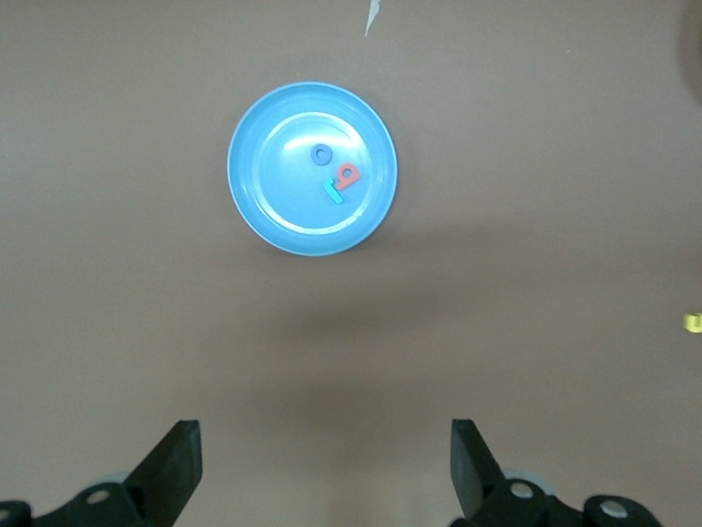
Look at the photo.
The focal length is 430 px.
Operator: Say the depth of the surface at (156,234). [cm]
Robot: Roughly 54.0 centimeters.
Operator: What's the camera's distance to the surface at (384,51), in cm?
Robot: Roughly 48.3 centimeters.
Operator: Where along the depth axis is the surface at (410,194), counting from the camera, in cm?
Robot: Roughly 52.2 centimeters.
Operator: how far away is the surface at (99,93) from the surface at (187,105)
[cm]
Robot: Roughly 10.5 centimeters.
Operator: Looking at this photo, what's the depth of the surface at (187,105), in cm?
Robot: Roughly 50.1 centimeters.
